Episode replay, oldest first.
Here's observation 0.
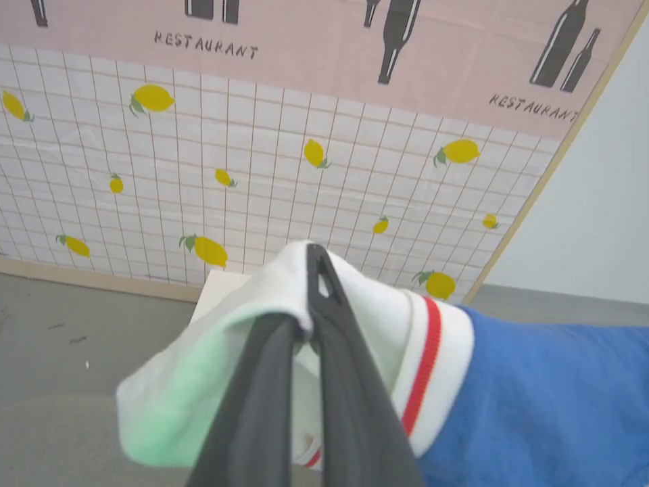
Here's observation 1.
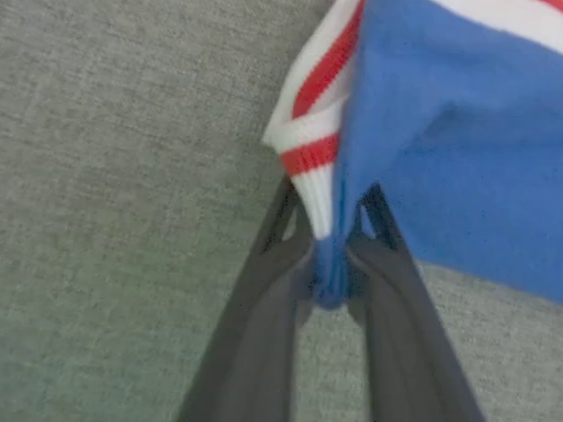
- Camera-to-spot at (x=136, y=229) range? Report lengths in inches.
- 4.5 in
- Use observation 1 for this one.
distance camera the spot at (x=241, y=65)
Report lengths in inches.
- 4.6 in
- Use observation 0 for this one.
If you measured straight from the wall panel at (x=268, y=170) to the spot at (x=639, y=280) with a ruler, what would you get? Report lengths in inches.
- 52.8 in
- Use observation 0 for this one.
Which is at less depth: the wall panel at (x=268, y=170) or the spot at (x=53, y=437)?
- the spot at (x=53, y=437)
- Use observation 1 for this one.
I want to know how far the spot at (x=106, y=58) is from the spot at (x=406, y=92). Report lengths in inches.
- 2.7 in
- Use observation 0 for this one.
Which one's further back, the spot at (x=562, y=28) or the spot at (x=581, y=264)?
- the spot at (x=581, y=264)
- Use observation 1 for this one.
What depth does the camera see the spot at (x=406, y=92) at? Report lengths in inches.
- 4.0 in
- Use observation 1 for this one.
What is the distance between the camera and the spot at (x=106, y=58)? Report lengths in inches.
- 4.4 in
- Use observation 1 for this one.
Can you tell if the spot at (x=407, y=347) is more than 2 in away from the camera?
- yes
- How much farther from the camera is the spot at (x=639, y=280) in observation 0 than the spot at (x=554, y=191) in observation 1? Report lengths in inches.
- 42.0 in
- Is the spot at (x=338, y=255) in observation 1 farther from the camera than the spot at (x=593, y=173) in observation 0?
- no
